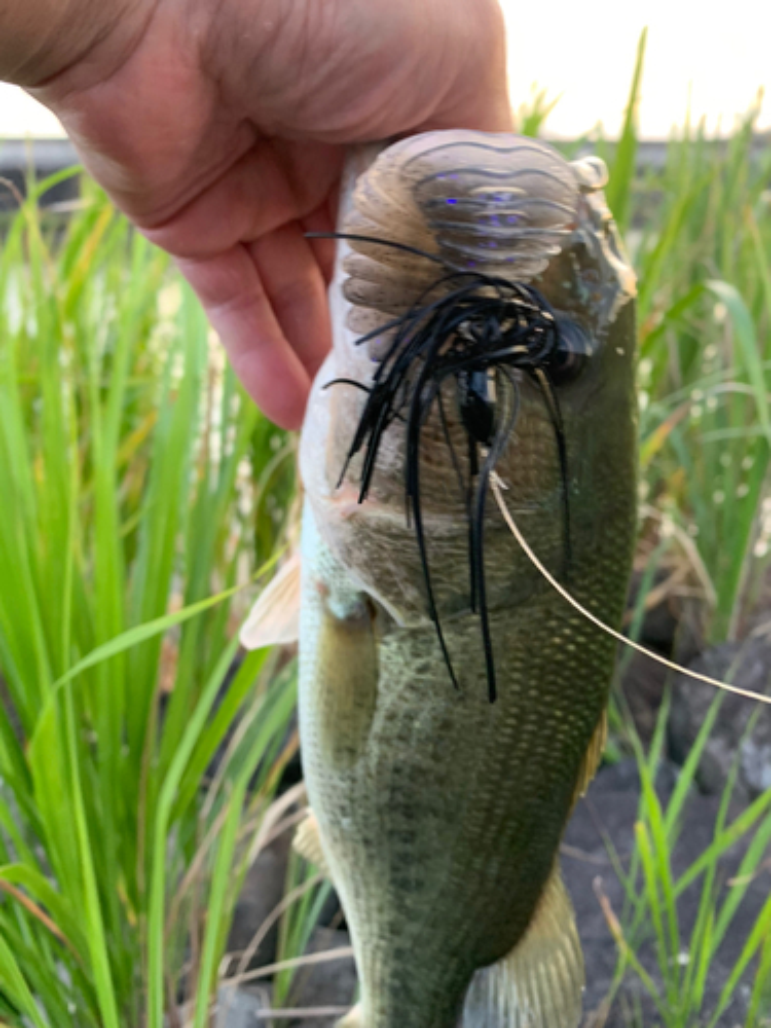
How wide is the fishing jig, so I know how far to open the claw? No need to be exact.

5 cm

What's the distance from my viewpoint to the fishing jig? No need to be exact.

31 cm

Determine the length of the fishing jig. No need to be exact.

10 cm

